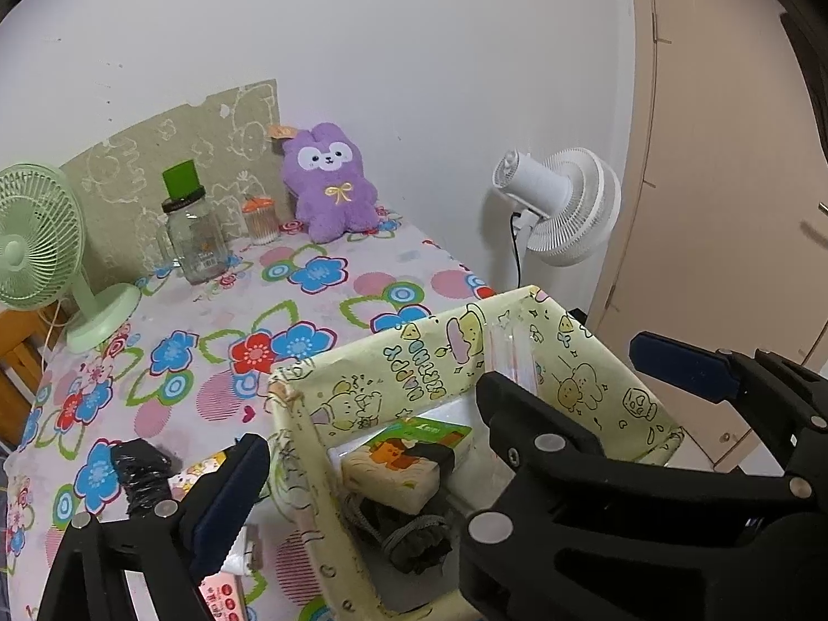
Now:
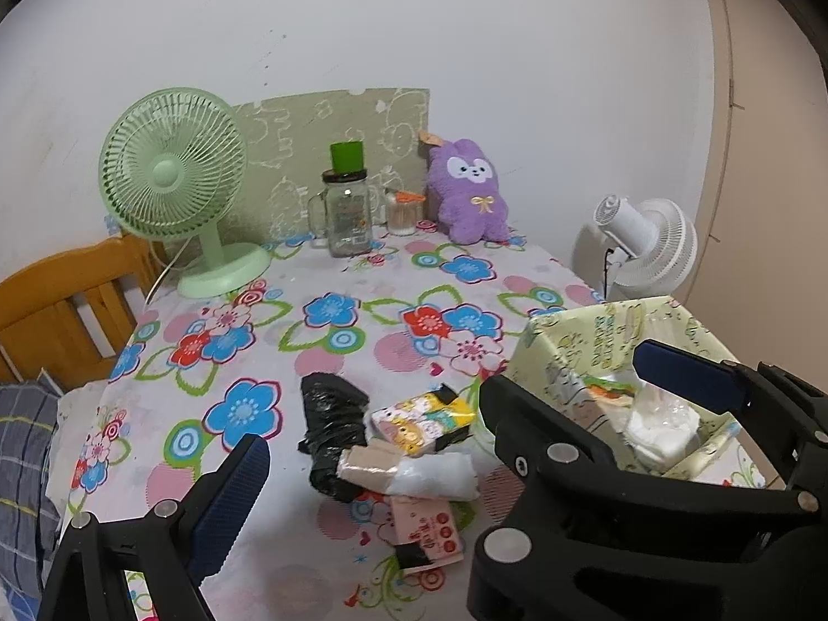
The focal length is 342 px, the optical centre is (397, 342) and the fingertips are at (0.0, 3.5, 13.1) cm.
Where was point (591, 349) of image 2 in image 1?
[395, 385]
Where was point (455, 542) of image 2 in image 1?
[237, 615]
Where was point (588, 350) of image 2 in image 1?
[392, 388]
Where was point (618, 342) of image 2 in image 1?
[447, 366]
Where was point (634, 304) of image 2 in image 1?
[459, 314]
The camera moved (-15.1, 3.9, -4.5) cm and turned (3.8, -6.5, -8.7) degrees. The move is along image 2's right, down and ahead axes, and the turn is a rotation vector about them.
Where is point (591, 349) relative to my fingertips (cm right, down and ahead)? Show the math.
Match in image 1: (395, 385)
Lens distortion: too large to triangulate
Depth ≈ 26.5 cm
Right of the camera ≈ 17.0 cm
Down from the camera ≈ 0.5 cm
Offset = (right, down, depth) − fingertips = (17.0, 0.5, 26.5) − (0.0, 3.5, 13.1) = (17.0, -3.0, 13.4) cm
Between the fingers? no
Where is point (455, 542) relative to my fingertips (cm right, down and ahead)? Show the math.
Match in image 1: (237, 615)
Lens distortion: too large to triangulate
Depth ≈ 19.6 cm
Right of the camera ≈ 3.8 cm
Down from the camera ≈ 13.2 cm
Offset = (right, down, depth) − fingertips = (3.8, 13.2, 19.6) − (0.0, 3.5, 13.1) = (3.8, 9.7, 6.5) cm
Between the fingers? no
